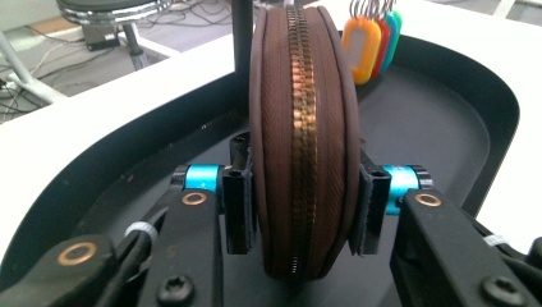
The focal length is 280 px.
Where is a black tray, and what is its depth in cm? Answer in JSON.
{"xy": [439, 110], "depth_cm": 20.6}
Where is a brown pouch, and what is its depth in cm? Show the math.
Location: (303, 101)
Opposite edges: (252, 146), (358, 140)
Size in the image = sqrt((358 - 252)^2 + (146 - 140)^2) = 106 px
Physical size: about 2.8 cm
Distance from the camera = focal length * physical size / size in the image = 280 * 2.8 / 106 = 7.4 cm
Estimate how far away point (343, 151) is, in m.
0.07
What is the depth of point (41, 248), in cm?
11.0
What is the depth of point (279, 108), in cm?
7.1
